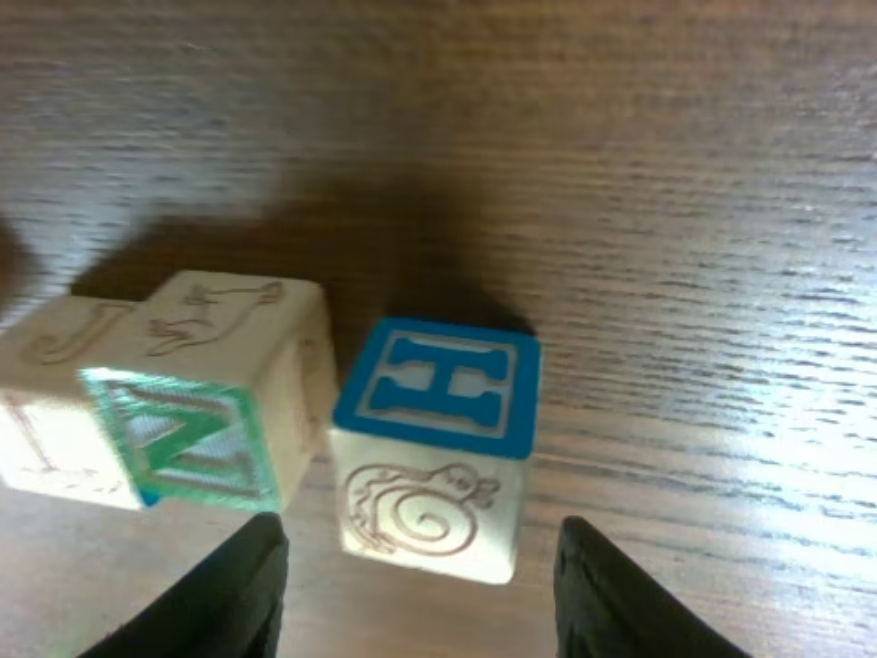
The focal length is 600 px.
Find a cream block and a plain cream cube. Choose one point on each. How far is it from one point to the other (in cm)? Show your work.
Cream block: at (209, 377), depth: about 8.7 cm
Plain cream cube: at (17, 392), depth: about 9.7 cm
Offset across the image: about 3.6 cm
Depth offset = 9.7 - 8.7 = 1.0 cm
Distance = sqrt(offset across the image^2 + depth offset^2) = sqrt(3.6^2 + 1.0^2) = 3.7 cm
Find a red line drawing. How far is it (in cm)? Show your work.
Position in the image: (432, 530)
Opposite edges: (346, 509), (486, 509)
Size in pixels = 486 - 346 = 140 px
True size: about 2.2 cm
Distance = focal length * true size / size in pixels = 600 * 2.2 / 140 = 9.4 cm
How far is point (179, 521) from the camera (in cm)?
16.8
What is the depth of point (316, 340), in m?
0.11
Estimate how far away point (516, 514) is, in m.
0.09
